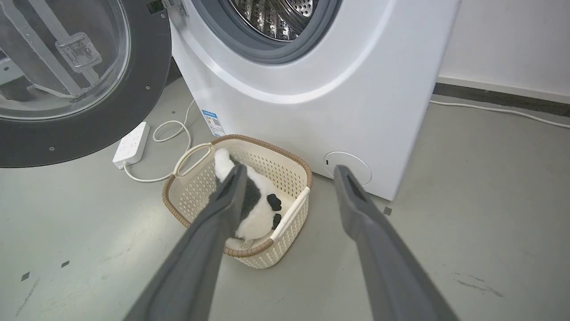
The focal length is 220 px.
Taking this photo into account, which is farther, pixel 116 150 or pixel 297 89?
pixel 116 150

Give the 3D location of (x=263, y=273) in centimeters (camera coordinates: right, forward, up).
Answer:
(-4.2, 46.4, -24.6)

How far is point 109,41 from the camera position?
1.321ft

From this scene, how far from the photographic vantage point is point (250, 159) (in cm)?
57.9

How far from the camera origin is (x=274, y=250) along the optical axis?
38.8cm

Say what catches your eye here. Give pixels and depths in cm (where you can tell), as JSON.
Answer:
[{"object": "machine", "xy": [338, 102], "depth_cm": 38.8}, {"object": "white power strip", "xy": [132, 145], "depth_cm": 83.8}, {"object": "door", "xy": [67, 89]}]

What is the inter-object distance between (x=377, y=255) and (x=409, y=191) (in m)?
0.551

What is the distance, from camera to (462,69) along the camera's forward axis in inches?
26.87

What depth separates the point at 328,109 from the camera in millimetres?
410

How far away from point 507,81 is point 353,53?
2.168 ft

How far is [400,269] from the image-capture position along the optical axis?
2.43 inches

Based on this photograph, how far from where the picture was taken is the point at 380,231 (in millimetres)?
73

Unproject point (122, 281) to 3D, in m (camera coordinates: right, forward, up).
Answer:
(-0.381, 0.502, -0.292)

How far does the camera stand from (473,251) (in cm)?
42.3

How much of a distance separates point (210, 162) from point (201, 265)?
0.523m

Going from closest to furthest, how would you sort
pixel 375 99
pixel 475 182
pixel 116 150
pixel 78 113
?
pixel 375 99 < pixel 78 113 < pixel 475 182 < pixel 116 150

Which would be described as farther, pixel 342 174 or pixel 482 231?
pixel 482 231

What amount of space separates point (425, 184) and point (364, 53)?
39.8 centimetres
